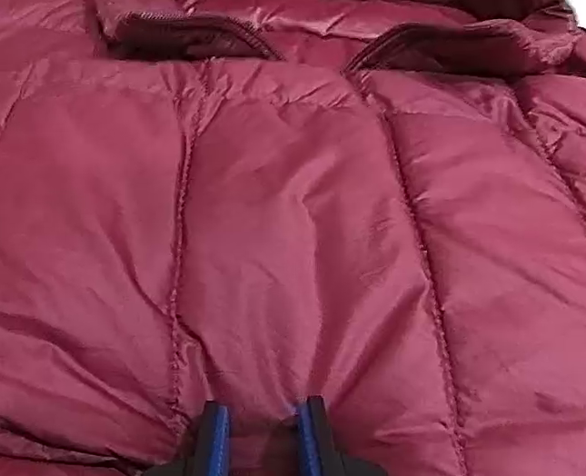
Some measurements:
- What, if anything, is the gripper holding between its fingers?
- It doesn't appear to be holding anything.
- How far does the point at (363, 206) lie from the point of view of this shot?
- 0.144 metres
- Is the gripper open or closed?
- It is open.
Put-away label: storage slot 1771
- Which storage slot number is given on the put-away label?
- Slot 1771
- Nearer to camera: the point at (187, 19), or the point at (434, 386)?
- The point at (434, 386)
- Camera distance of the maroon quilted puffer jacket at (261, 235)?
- 0.135 metres
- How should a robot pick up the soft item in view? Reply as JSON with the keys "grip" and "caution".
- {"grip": "pinch a fold of the fabric gently", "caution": "avoid snagging or tearing the thin shell and seams"}
